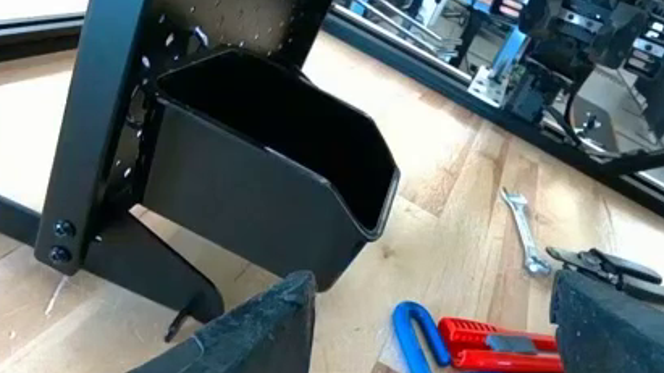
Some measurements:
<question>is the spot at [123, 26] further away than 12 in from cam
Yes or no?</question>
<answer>No</answer>
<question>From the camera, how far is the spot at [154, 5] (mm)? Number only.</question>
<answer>182</answer>
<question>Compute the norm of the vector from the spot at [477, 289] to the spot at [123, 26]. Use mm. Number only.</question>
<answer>277</answer>
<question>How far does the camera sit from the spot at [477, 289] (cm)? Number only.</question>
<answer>36</answer>
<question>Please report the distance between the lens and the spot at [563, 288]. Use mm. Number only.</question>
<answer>97</answer>
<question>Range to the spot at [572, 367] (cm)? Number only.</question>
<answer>9</answer>
